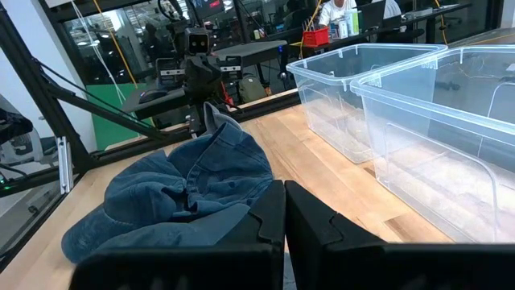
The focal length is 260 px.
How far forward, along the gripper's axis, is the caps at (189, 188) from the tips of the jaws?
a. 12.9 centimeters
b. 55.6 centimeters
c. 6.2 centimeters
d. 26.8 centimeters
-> d. 26.8 centimeters
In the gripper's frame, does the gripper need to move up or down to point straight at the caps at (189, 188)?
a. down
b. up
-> a. down
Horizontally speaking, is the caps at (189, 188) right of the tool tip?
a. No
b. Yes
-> a. No
